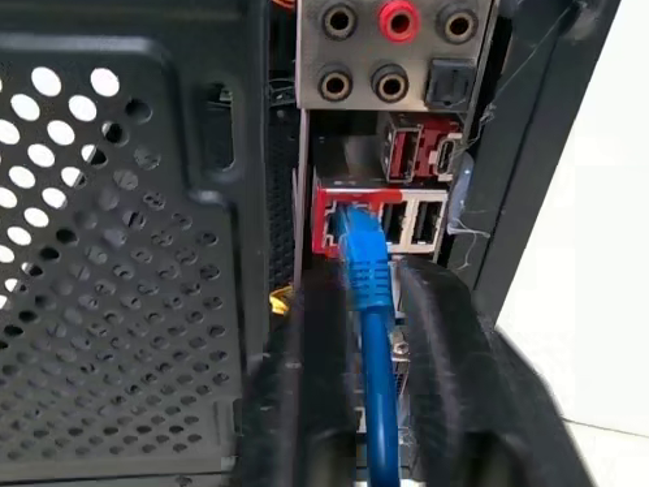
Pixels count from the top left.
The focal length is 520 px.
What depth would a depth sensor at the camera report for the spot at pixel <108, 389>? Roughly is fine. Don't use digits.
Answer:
Fifteen centimetres
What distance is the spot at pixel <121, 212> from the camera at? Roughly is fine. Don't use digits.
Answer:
Twelve centimetres
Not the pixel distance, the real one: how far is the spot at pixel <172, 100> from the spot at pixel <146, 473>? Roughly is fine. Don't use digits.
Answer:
Fifteen centimetres
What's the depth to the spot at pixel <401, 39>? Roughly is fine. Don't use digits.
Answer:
Ten centimetres
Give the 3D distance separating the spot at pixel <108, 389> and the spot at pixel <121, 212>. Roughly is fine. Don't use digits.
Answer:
Seven centimetres
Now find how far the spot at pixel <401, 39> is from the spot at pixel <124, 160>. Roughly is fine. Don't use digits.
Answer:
Six centimetres
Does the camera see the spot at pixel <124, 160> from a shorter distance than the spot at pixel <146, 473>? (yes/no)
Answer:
Yes
